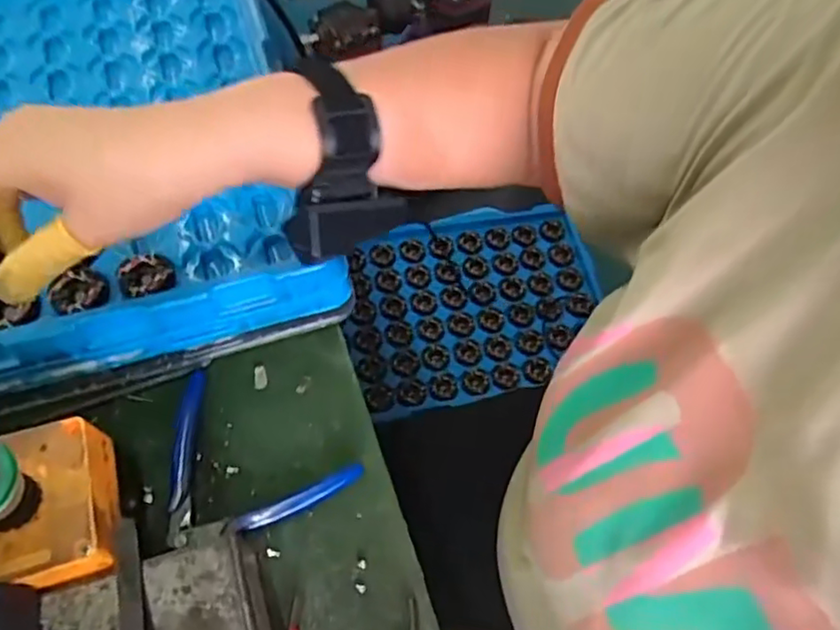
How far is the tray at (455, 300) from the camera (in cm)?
76.8
